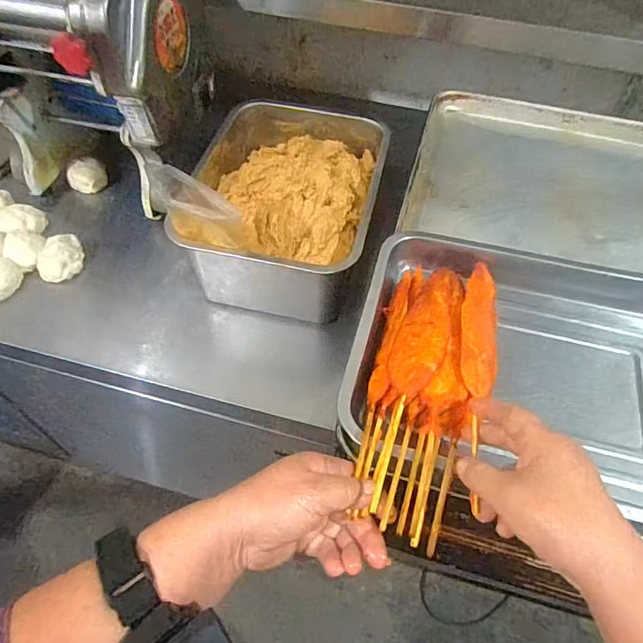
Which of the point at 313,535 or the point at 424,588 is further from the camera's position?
the point at 424,588

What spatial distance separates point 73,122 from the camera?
0.865 metres

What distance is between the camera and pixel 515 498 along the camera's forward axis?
28.9 cm

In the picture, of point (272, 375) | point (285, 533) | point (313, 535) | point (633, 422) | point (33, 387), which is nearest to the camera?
point (285, 533)

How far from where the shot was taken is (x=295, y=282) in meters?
0.664

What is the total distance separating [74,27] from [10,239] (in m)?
0.362

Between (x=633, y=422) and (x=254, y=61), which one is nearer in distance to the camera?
(x=633, y=422)

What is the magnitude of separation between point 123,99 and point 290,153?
0.243 m

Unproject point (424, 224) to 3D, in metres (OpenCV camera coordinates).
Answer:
(0.127, -0.120, 0.600)

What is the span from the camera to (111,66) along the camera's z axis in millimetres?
614

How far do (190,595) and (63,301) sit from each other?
2.056 ft

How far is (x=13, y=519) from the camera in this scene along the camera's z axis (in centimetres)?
142.4

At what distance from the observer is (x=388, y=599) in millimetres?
1227

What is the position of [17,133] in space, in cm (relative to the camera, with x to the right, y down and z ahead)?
(-50.1, -31.0, 79.9)

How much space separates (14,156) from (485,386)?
33.62 inches

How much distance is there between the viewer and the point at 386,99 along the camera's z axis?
3.680 ft

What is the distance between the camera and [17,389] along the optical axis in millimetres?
990

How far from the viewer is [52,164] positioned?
872 millimetres

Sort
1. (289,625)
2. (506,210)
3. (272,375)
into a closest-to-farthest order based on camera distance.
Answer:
1. (506,210)
2. (272,375)
3. (289,625)

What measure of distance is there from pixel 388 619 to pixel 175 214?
1113mm

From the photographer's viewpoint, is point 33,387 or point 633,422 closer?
point 633,422

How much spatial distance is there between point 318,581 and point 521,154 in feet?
3.517

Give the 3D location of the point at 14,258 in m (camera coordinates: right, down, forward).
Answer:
(-0.482, -0.099, 0.761)
